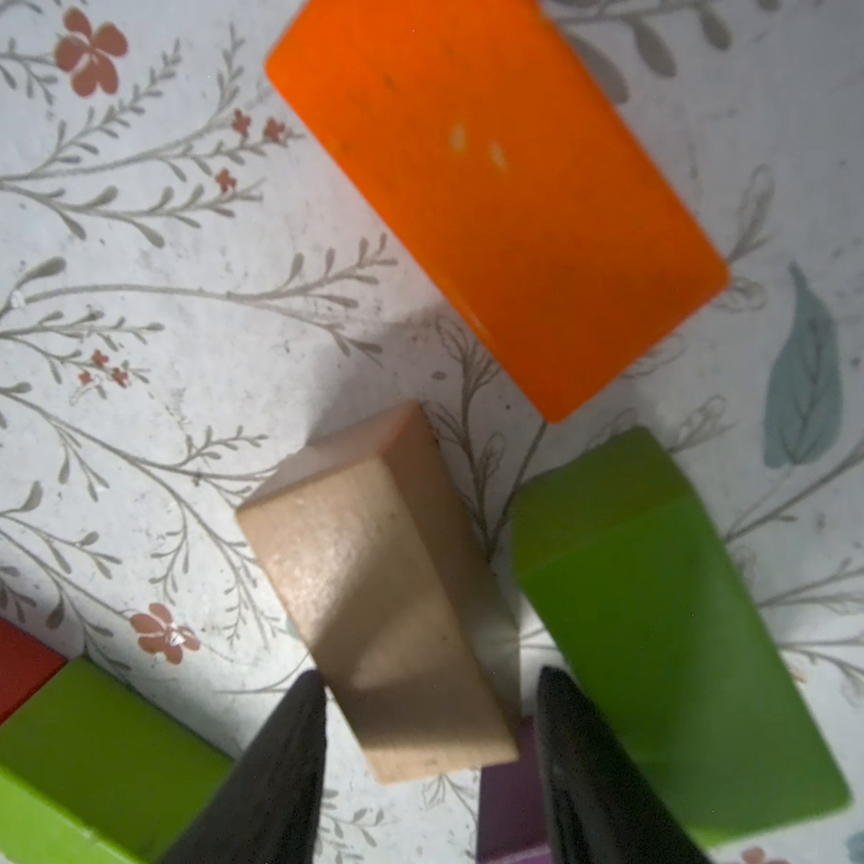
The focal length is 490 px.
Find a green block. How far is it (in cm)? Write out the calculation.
Location: (639, 595)
Edge pixels: (588, 694), (756, 608)
Size in pixels = √((756 − 588)² + (694 − 608)²) = 189 px
Physical size ≈ 2.9 cm
Distance from the camera = focal length × physical size / size in pixels = 490 × 2.9 / 189 = 7.5 cm
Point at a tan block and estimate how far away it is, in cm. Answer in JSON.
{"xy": [356, 526], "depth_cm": 8.1}
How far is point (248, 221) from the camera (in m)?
0.098
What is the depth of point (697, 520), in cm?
7.1
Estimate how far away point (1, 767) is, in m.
0.112
